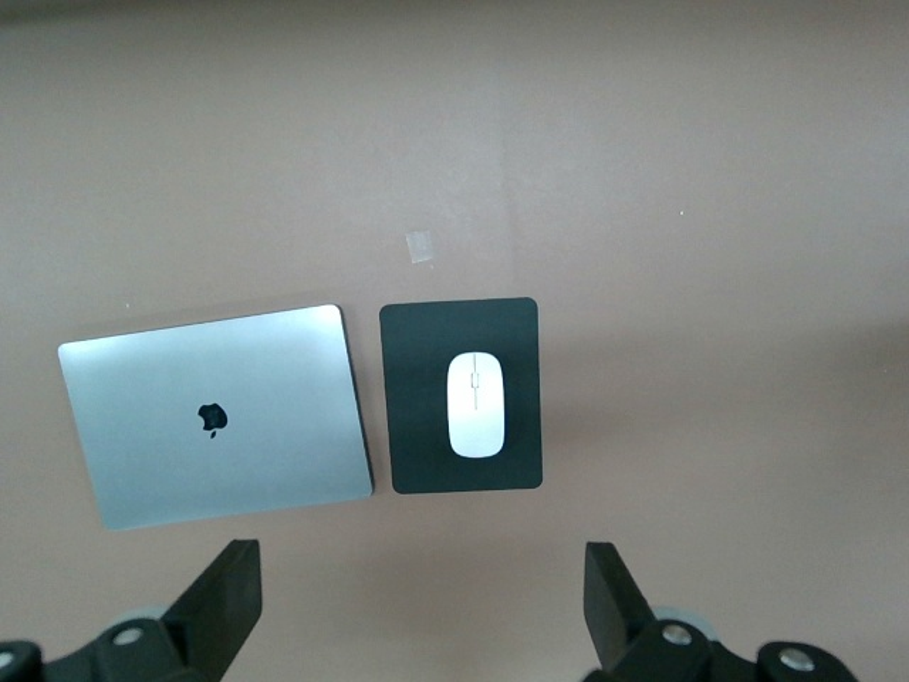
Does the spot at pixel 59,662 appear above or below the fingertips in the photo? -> below
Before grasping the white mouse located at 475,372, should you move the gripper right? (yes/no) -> yes
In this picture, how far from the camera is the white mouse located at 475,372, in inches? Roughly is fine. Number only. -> 23
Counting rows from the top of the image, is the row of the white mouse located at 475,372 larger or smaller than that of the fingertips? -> smaller
